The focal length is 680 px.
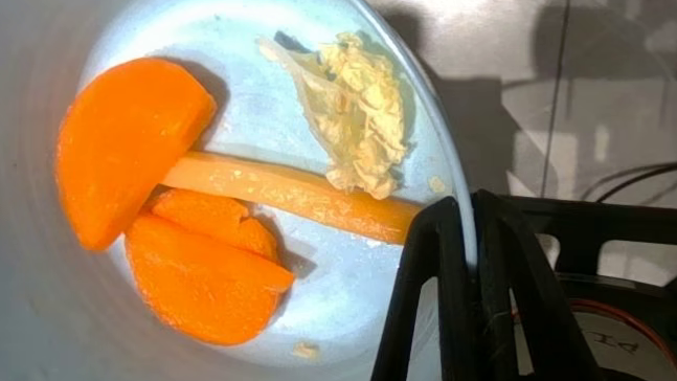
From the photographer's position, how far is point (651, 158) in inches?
27.17

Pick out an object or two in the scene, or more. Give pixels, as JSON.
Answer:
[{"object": "dish", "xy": [54, 283]}]

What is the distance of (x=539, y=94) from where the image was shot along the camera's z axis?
0.706m

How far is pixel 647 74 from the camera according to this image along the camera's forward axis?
2.194 ft

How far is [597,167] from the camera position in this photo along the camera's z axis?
2.327ft

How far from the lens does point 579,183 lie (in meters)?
0.725

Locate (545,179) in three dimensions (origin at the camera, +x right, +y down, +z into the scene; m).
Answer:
(0.229, -0.012, 0.731)

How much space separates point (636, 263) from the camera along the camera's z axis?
704 mm

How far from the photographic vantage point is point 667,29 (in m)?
0.652

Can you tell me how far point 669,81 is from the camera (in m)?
0.664

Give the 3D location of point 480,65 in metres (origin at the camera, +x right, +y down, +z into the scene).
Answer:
(0.151, -0.132, 0.715)
